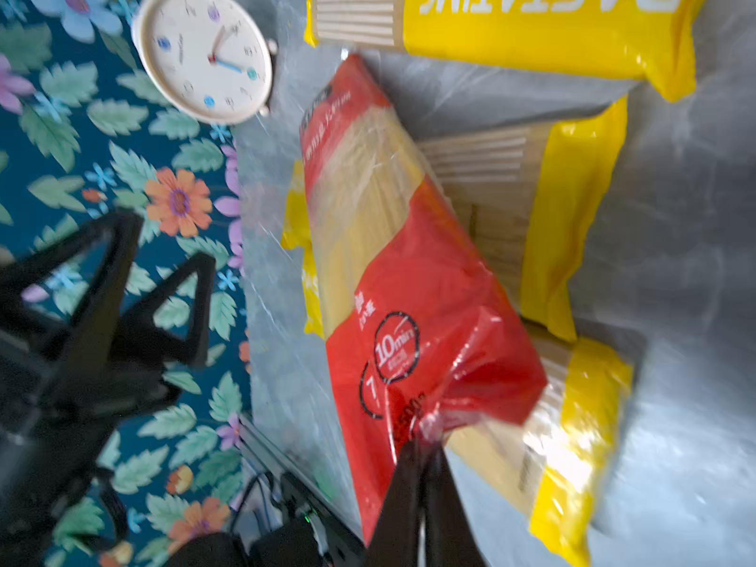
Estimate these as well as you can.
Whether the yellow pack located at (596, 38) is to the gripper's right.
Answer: Yep.
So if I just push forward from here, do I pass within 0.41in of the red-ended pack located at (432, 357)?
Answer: Nope.
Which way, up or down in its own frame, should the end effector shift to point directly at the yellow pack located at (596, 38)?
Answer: up
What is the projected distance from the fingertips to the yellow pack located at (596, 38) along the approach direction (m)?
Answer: 0.079
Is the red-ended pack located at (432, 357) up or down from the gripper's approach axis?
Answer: up
